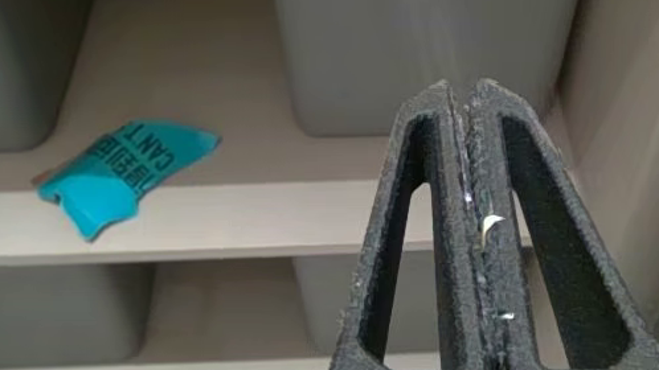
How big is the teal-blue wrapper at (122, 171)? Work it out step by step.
Real size ≈ 12.3 cm
Edge pixels: (66, 212), (184, 127)
Apparent size = √((184 - 66)² + (212 - 127)²) = 145 px
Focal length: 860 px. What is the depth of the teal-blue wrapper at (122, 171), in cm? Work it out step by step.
Depth = focal length × real size / apparent size = 860 × 12.3 / 145 = 73.0 cm
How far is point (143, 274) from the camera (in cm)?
105.0
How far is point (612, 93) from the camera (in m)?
0.635
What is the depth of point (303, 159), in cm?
76.4
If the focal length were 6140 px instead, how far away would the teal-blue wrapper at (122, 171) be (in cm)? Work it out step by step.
Depth = focal length × real size / apparent size = 6140 × 12.3 / 145 = 520.8 cm
